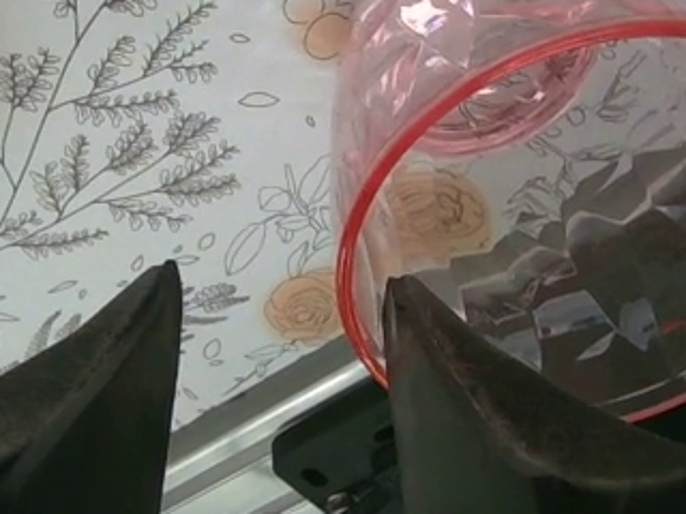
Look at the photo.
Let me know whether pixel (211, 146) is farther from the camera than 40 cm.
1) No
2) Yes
1)
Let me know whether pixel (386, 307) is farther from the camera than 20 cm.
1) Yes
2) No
2)
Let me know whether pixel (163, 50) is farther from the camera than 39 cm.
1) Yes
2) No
2)
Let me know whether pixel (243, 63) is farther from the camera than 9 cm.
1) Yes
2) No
1)
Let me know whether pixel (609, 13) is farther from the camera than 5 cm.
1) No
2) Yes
2)
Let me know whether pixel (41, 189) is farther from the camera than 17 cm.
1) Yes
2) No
1)
